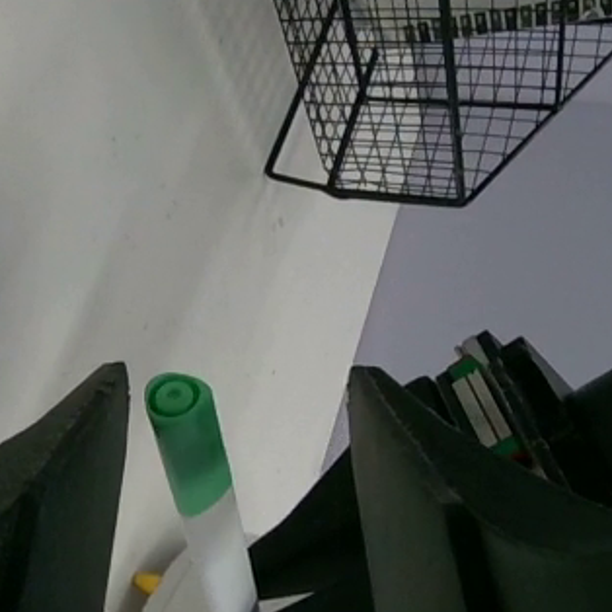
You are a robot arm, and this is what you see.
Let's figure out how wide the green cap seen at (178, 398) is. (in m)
Maybe 0.011m.
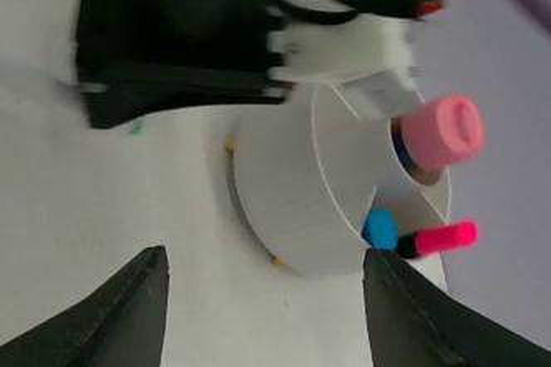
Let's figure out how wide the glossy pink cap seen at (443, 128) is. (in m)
Maybe 0.046m.
